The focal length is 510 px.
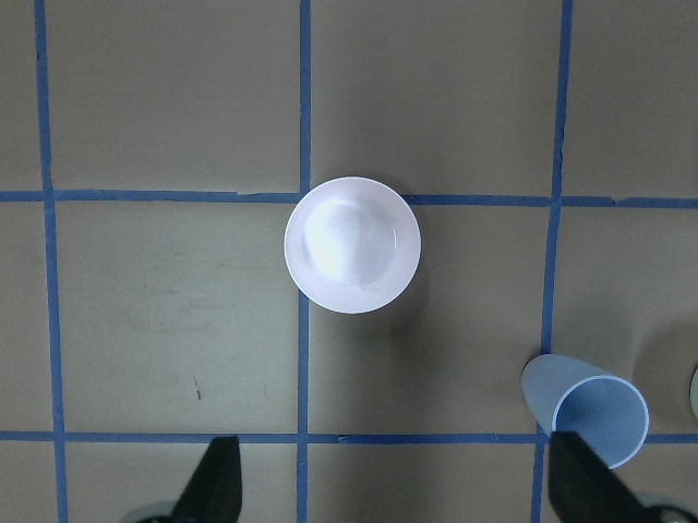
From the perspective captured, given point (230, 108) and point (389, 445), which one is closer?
point (230, 108)

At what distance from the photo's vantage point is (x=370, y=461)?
0.525m

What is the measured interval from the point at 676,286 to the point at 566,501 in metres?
0.465

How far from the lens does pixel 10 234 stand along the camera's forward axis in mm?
481

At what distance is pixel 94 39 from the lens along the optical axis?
0.456m

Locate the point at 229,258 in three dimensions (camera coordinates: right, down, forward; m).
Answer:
(-0.123, -0.002, 0.490)

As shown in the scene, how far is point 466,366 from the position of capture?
514 mm

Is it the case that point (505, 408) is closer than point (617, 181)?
No

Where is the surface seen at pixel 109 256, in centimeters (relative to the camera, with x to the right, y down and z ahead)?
(-23.7, -0.4, 48.7)

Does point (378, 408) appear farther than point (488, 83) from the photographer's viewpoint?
Yes

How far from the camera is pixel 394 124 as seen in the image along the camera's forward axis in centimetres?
47.5

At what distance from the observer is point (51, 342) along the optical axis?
498 mm

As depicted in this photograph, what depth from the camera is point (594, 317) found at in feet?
1.673

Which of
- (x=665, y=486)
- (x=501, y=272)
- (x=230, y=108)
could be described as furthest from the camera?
(x=665, y=486)

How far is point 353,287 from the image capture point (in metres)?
0.489

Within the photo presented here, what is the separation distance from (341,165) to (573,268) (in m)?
0.248

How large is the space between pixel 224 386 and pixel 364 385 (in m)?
0.140

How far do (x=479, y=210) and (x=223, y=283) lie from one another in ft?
0.842

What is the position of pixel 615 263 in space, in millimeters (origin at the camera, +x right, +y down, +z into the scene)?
(253, 3, 501)

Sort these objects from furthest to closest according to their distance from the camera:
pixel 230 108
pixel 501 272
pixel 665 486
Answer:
pixel 665 486 > pixel 501 272 > pixel 230 108

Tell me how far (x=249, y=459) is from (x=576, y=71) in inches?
19.41

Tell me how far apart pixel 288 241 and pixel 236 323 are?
110 mm

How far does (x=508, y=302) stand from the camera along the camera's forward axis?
0.505 metres
